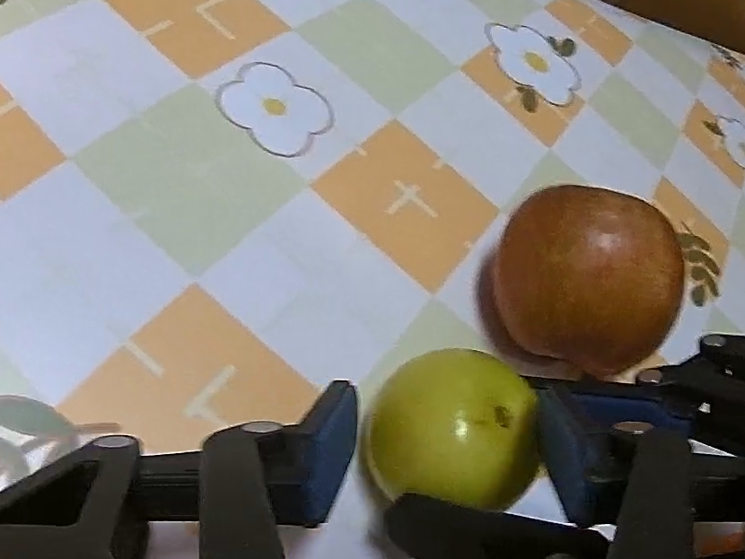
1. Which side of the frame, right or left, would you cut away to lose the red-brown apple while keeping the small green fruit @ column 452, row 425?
right
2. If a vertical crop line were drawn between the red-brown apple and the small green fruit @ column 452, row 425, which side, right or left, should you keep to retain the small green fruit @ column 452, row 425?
left
